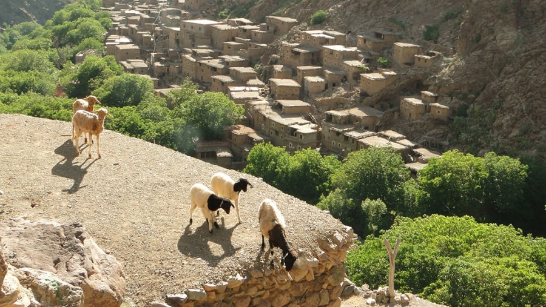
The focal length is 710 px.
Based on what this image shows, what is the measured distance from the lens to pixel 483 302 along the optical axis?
16.7 meters

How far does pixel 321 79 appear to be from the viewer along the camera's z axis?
39.5 metres

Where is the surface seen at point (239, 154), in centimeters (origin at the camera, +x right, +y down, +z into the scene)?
(-164, 3, 3519)

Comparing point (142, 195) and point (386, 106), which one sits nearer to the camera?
point (142, 195)

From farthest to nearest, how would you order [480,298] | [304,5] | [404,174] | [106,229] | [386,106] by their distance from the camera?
1. [304,5]
2. [386,106]
3. [404,174]
4. [480,298]
5. [106,229]

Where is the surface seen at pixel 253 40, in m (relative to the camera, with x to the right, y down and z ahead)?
(-1.29, -7.60, 47.66)

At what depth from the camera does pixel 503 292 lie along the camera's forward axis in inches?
658

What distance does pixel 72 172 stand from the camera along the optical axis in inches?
502

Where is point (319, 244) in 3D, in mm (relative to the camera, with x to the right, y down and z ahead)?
(715, 1402, 10906)

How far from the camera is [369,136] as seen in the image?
34.0m

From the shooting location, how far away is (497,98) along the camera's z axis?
35719 mm

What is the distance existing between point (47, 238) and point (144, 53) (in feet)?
143

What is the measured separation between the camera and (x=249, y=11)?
55.4 metres

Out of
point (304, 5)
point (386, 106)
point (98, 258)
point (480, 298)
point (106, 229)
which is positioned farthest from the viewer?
point (304, 5)

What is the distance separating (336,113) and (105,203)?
24924 mm

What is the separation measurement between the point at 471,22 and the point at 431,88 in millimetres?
4986

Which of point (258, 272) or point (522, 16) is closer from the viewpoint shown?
point (258, 272)

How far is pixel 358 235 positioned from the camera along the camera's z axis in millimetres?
28484

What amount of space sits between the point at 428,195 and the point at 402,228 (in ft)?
24.9

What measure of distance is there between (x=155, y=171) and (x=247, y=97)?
1027 inches

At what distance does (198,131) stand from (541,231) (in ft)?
54.7

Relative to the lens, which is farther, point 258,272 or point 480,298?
point 480,298

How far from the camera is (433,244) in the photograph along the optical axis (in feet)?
66.8
